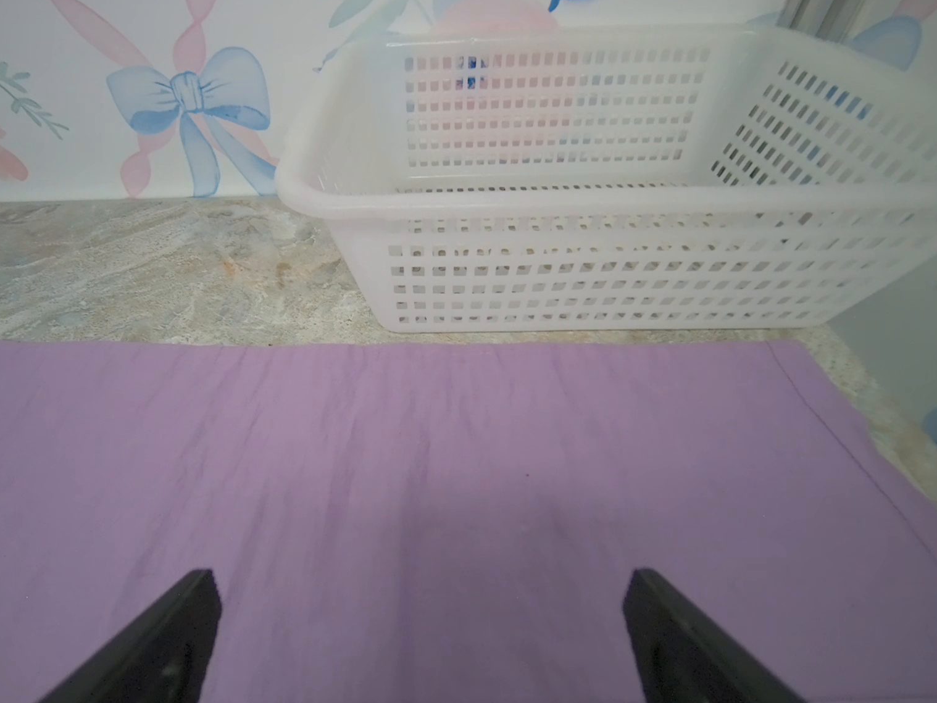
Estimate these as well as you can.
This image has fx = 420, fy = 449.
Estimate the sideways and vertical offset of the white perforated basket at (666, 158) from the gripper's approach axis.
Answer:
0.212m right; 0.069m up
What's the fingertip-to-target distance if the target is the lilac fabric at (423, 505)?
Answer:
0.098m
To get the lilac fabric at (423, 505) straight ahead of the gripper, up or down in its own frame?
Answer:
down
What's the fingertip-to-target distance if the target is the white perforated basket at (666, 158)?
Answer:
0.415m
